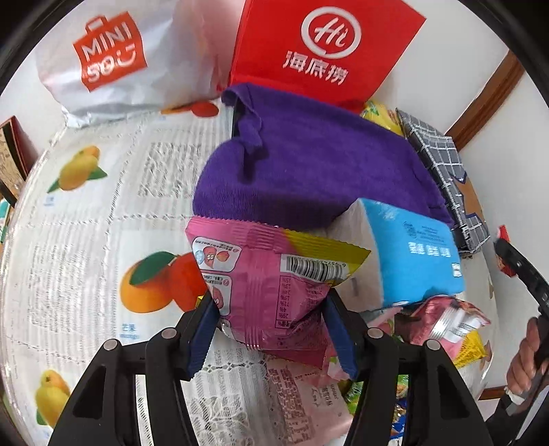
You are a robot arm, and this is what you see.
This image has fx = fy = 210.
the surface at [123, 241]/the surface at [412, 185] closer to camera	The surface at [123, 241].
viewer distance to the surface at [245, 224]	9.6 centimeters.
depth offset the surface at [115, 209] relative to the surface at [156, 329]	2.7 centimeters.
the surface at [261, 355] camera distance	13.5 centimeters.
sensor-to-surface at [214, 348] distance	12.9 centimeters.
